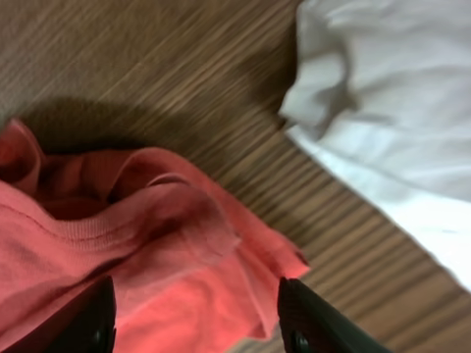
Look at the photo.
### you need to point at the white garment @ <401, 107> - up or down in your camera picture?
Up

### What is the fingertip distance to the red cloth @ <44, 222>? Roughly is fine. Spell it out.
Fifty-six millimetres

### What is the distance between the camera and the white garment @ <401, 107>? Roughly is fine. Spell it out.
One hundred five millimetres

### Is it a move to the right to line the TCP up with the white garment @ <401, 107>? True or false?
True

